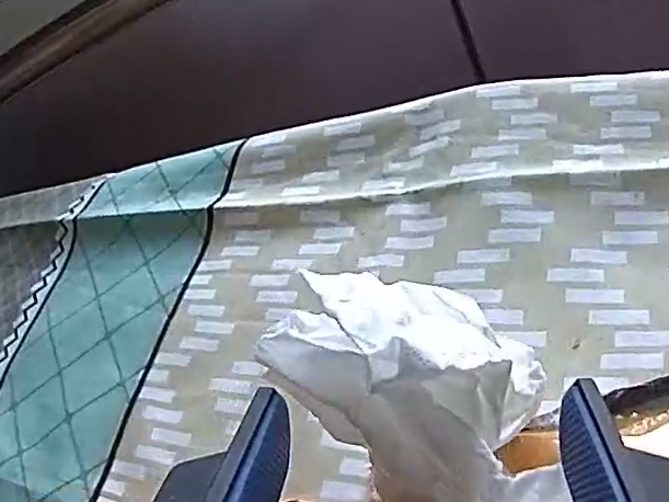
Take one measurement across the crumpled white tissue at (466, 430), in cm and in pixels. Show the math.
Actual span: about 4.1 cm
Edges: (380, 495), (543, 374)
Span in the image = sqrt((543 - 380)^2 + (495 - 374)^2) = 203 px
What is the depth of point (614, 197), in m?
0.199
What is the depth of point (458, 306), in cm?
13.8
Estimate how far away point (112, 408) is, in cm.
20.9
